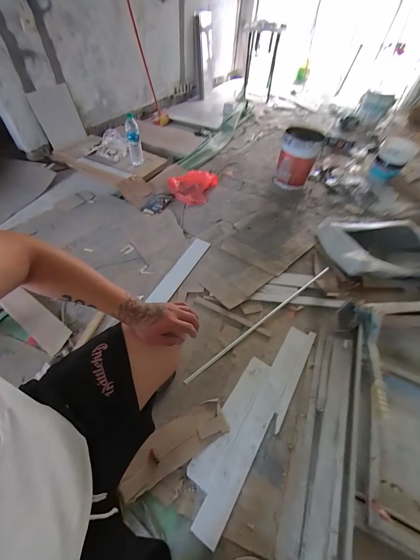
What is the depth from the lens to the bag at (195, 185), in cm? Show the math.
Edge pixels: (166, 183), (217, 183)
Physical size across the line of sight ≈ 37.4 cm
Size in pixels = 217 − 166 = 51 px
Focal length ≈ 230 px
Distance from the camera = focal length × physical size ÷ size in pixels = 230 × 37.4 ÷ 51 = 168.7 cm
